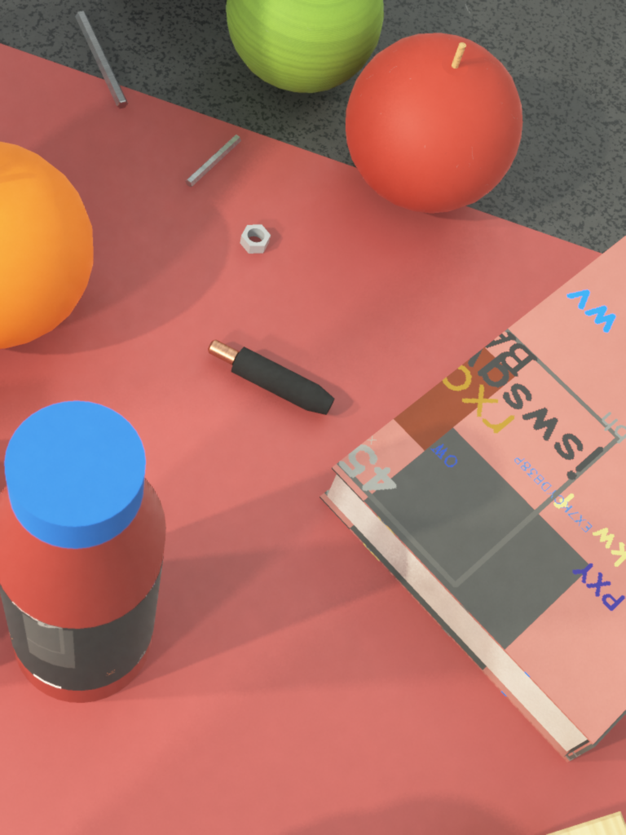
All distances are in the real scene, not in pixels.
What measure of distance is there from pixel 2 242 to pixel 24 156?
34mm

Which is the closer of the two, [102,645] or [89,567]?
[89,567]

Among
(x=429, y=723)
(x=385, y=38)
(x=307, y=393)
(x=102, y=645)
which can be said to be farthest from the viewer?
(x=385, y=38)

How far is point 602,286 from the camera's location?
1.408 feet

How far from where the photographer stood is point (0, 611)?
364 millimetres

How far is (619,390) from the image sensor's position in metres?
0.41

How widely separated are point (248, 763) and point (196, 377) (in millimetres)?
134

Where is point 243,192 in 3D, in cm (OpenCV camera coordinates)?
(-2.7, -8.7, 45.3)

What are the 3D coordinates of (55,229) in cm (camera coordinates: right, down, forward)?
(-8.1, -5.9, 36.6)

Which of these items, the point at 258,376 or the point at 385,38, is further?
the point at 385,38

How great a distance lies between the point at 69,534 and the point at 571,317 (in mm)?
232

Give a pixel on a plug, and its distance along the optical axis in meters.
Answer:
(274, 377), 0.407 meters

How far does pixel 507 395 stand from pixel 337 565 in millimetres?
82

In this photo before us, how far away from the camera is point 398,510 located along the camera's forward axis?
374 mm

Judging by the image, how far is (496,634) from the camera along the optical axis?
36.1cm

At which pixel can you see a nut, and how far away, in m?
(255, 232), 0.443 m

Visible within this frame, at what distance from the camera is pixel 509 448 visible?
0.39 m

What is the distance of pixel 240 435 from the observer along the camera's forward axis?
405 mm

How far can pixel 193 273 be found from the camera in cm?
43.3
